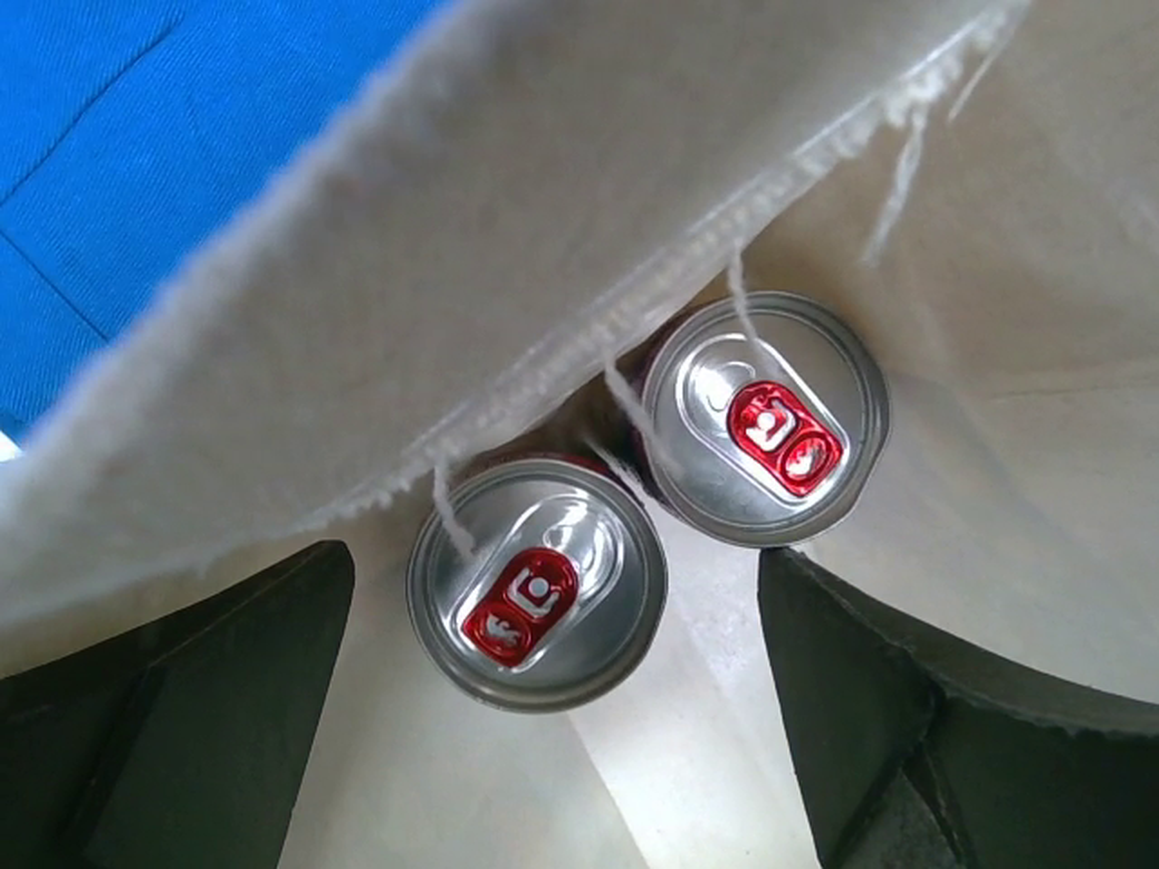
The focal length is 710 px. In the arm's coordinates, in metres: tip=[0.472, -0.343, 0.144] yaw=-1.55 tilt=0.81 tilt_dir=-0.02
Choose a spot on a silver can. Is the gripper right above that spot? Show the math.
Silver can: at (536, 623)
Spot straight below the gripper: (552, 556)
Gap right in the picture ≈ -0.003 m
Gap up in the picture ≈ -0.011 m
Picture right, in the arm's axes = (cos(yaw), sin(yaw)) = (cos(-1.55), sin(-1.55)) = (0.021, -1.000)
Picture up, in the arm's axes = (-sin(yaw), cos(yaw)) = (1.000, 0.021)
Move = gap right × picture right + gap up × picture up = -0.003 × (0.021, -1.000) + (-0.011) × (1.000, 0.021) = (-0.011, 0.003) m
New position = tip + move = (0.472, -0.343) + (-0.011, 0.003) = (0.461, -0.340) m
Length of the move = √((-0.011)² + 0.003²) = 0.011 m
Lined up (within 0.02 m)? 0.011 < 0.02, so yes
